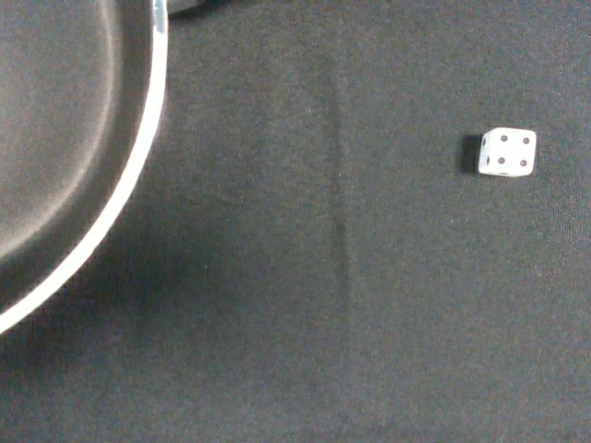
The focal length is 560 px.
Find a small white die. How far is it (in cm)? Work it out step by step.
Location: (507, 151)
Endpoints: (505, 176), (509, 128)
Size in pixels = sqrt((509 - 505)**2 + (176 - 128)**2) = 48 px
Real size ~ 1.9 cm
Distance = focal length * real size / size in pixels = 560 * 1.9 / 48 = 22.2 cm
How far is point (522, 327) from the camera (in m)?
0.229
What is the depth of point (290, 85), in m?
0.230
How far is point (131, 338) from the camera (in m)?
0.231
